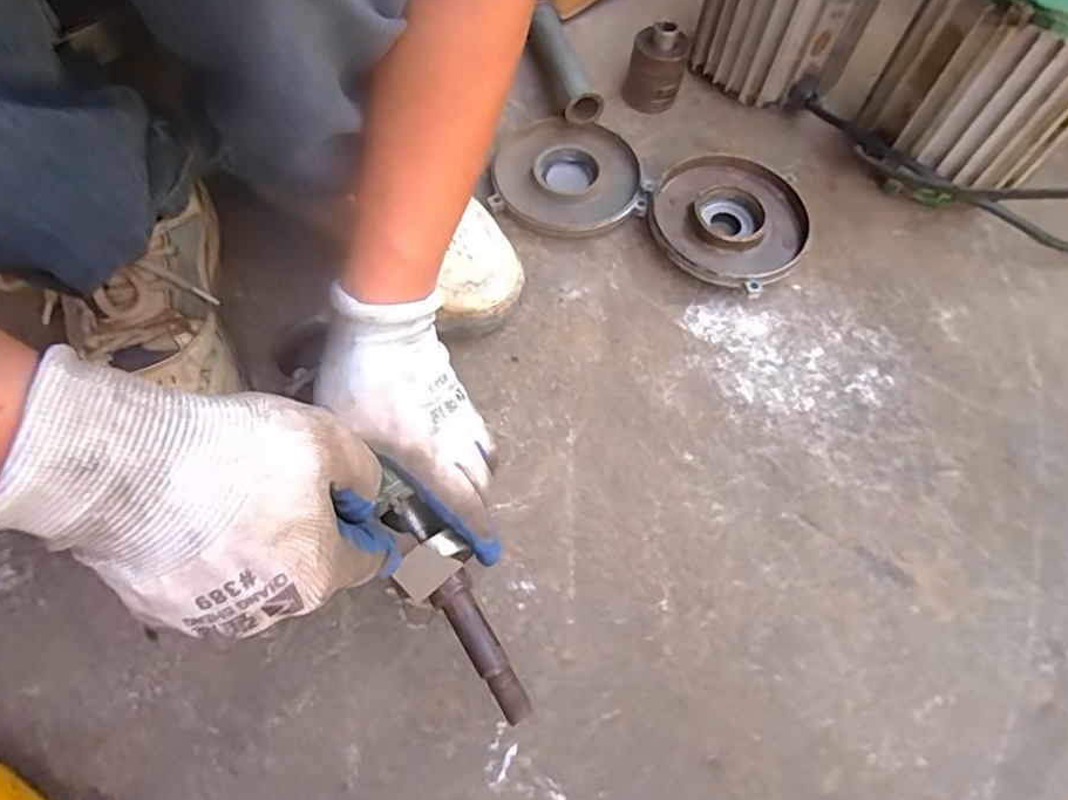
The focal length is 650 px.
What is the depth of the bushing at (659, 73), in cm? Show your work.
Edges: (669, 21), (643, 113)
True size ~ 9.0 cm
Size in the image = sqrt((669 - 643)**2 + (113 - 21)**2) = 96 px
Depth = focal length * true size / size in the image = 650 * 9.0 / 96 = 60.9 cm
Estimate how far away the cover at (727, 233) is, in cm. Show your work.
Edges: (648, 224), (810, 224)
True size ~ 13.5 cm
Size in the image = 810 - 648 = 162 px
Depth = focal length * true size / size in the image = 650 * 13.5 / 162 = 54.2 cm
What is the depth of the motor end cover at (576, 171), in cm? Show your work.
Edges: (489, 175), (643, 175)
True size ~ 13.7 cm
Size in the image = 643 - 489 = 154 px
Depth = focal length * true size / size in the image = 650 * 13.7 / 154 = 57.8 cm
